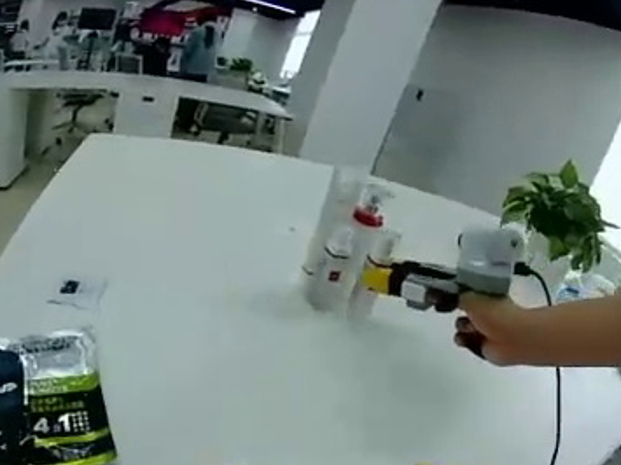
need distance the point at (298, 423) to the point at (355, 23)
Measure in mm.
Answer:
2861 millimeters
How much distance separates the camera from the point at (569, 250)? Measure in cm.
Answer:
90.7 centimeters
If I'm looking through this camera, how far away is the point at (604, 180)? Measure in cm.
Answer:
196.9 centimeters
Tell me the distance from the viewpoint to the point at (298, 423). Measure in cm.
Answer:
30.4 centimeters
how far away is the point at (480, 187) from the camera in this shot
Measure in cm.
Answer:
289.7 centimeters
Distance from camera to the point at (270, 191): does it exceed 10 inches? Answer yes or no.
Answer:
yes
